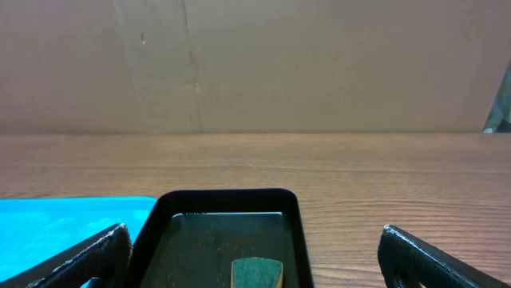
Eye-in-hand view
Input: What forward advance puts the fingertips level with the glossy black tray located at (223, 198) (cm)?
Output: 23.0cm from the fingertips.
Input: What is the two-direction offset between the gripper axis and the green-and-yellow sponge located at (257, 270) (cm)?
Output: Go 0.4cm right and 15.3cm down.
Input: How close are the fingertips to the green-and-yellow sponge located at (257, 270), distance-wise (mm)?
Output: 189mm away.
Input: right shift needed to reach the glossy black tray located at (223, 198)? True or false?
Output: false
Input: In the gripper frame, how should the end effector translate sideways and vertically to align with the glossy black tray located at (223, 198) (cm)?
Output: The gripper should go 4.3cm left and 15.3cm down.
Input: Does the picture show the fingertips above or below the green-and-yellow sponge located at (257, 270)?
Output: The fingertips appear above the green-and-yellow sponge located at (257, 270) in the picture.
